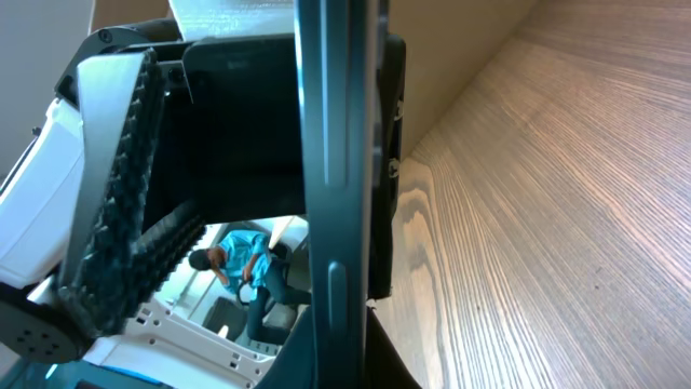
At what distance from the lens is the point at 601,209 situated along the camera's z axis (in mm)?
335

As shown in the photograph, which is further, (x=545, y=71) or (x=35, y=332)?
(x=545, y=71)

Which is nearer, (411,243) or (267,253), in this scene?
(411,243)

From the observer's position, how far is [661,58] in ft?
1.177

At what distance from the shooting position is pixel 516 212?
429 millimetres

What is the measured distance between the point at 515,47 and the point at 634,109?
310mm

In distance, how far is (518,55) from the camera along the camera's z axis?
1.947 ft

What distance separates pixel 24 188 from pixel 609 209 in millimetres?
476

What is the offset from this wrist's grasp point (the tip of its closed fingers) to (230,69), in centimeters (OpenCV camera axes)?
(-3.5, -7.4, 1.5)

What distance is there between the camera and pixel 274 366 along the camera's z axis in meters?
0.061

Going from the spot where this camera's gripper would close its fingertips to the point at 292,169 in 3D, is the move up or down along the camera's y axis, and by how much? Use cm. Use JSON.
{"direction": "up", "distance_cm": 4.4}

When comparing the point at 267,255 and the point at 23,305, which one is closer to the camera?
the point at 23,305

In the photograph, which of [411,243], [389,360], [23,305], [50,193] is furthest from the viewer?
[411,243]

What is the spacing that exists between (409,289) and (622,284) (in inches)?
11.68

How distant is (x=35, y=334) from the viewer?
0.279 m

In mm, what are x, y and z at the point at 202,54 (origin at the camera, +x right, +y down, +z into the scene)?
(-44, -43, 108)

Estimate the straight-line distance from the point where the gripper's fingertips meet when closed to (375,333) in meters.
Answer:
0.022

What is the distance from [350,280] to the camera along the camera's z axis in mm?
56

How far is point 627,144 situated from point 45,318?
0.543 meters

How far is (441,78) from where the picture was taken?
69.1 cm

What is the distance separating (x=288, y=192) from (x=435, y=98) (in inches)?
25.72

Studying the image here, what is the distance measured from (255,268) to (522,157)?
223.2cm

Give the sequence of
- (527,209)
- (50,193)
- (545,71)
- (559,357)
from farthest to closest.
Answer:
(545,71), (527,209), (559,357), (50,193)

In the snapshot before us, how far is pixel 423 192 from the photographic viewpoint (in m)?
0.653

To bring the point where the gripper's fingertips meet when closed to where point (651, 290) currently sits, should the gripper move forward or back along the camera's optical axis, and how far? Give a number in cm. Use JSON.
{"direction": "forward", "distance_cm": 17.5}

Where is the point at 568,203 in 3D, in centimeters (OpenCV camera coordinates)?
(24.1, 1.1, 37.1)

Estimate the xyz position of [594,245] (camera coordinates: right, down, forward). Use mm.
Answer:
(235, 49, 324)
